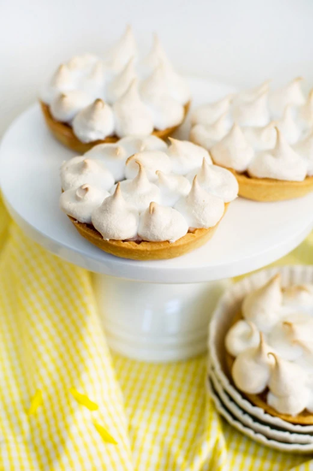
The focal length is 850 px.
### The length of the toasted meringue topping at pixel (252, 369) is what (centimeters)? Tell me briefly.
3.7 centimetres.

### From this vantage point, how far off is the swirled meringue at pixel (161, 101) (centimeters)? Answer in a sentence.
That's 57.3 centimetres.

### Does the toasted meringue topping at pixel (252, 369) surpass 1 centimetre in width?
Yes.

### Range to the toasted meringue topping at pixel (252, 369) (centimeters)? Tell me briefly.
Somewhere near 53.2 centimetres.

